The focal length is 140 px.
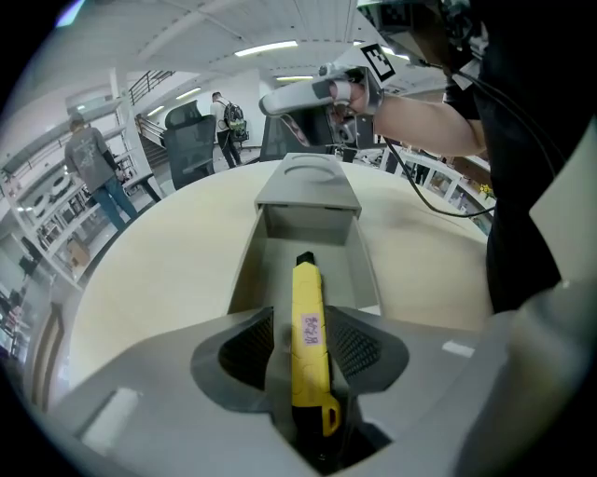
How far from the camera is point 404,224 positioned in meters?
0.25

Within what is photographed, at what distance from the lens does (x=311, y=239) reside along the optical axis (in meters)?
0.18

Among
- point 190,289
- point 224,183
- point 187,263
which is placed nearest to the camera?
point 190,289

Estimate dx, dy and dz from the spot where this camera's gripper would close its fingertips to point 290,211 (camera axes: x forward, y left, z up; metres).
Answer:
(0.058, 0.017, 0.086)

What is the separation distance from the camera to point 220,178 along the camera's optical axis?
1.287 feet

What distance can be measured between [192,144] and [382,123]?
48.96 inches

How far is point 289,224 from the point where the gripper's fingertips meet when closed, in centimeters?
10.6

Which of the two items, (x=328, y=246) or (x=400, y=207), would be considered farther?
(x=400, y=207)

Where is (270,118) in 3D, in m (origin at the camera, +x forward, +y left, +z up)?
(0.833, 0.205, 0.865)

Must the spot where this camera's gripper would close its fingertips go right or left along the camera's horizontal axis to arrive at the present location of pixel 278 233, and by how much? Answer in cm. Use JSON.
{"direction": "left", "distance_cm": 3.4}

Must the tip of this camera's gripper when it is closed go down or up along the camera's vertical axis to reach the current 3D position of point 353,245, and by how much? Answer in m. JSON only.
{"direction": "up", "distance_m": 0.045}

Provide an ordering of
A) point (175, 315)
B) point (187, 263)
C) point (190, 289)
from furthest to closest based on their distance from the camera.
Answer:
point (187, 263), point (190, 289), point (175, 315)

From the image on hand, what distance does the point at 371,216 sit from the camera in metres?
0.26

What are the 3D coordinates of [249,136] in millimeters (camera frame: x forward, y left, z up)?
(4340, 1775, 3696)

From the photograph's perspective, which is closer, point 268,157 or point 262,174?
point 262,174

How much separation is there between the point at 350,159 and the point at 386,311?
114.61 inches

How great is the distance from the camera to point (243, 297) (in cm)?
11.0

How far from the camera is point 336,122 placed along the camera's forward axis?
168 millimetres

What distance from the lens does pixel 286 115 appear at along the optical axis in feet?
0.49

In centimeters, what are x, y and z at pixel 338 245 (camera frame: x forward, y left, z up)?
(17.4, -5.0, -1.0)

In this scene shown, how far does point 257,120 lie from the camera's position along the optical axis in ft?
13.29

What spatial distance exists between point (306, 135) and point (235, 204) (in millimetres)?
192

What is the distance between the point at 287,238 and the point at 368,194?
271 millimetres

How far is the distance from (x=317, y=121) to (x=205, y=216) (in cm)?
25.8

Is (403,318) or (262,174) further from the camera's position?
(262,174)

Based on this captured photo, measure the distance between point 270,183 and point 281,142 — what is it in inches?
35.79

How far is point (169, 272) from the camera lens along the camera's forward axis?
0.505ft
